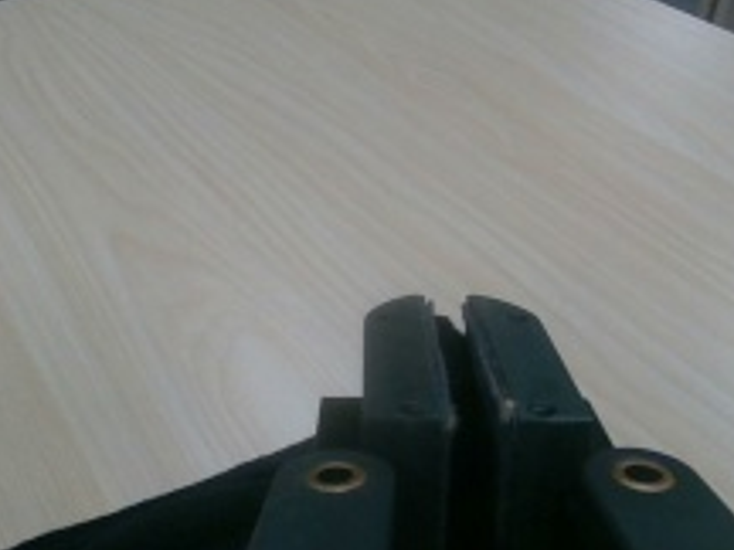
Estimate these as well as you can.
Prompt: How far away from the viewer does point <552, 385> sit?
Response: 8.2 cm

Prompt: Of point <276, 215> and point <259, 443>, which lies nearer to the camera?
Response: point <259, 443>

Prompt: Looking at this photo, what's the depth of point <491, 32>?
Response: 43.1 cm

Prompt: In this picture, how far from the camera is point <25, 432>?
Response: 26.0 cm

